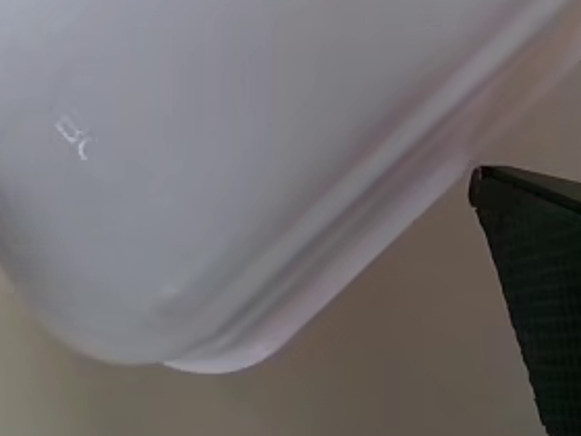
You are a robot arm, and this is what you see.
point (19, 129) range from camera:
3.8 inches
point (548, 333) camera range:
3.6 inches
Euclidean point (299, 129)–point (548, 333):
1.3 inches
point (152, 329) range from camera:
3.5 inches
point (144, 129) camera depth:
3.7 inches
